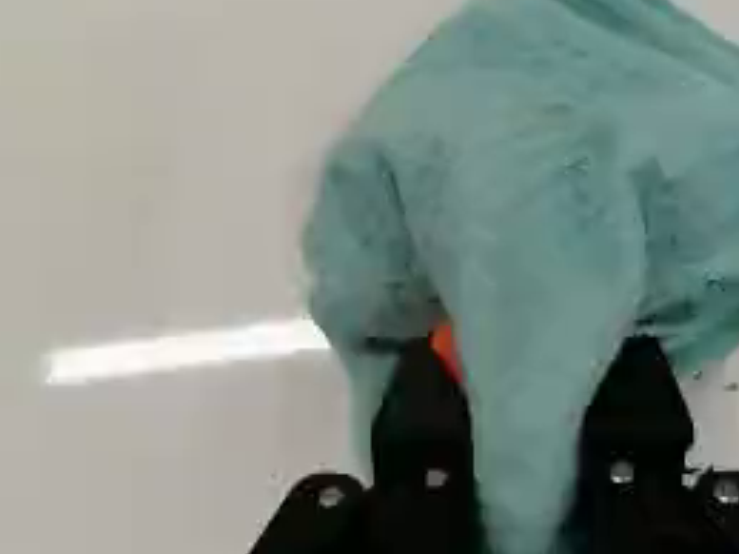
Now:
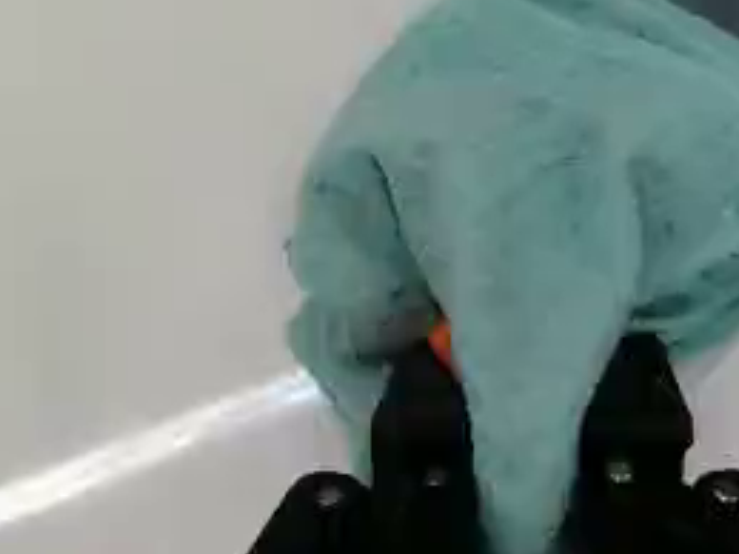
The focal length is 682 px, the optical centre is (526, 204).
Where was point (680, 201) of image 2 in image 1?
moved
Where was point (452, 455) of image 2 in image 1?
on the gripper
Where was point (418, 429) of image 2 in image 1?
on the gripper
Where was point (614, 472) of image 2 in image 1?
on the gripper
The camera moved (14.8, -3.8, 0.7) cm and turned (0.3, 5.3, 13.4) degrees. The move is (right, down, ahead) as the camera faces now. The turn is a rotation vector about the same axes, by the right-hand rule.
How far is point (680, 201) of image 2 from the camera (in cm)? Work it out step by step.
Same point in image 1: it moved, so can't triangulate
Depth by eye ≈ 15.2 cm
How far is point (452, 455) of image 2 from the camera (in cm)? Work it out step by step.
Same point in image 1: it moves with the camera, so can't triangulate
Depth by eye ≈ 12.3 cm
